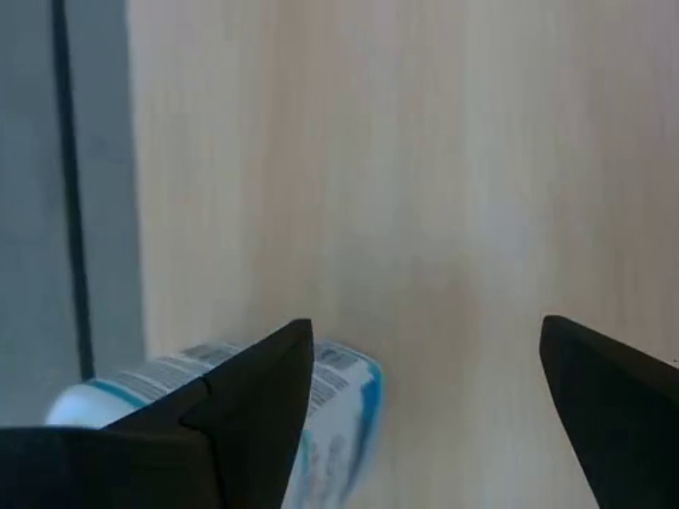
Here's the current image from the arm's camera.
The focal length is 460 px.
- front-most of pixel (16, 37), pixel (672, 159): pixel (672, 159)
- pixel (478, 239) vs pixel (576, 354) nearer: pixel (576, 354)
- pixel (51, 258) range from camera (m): 1.566
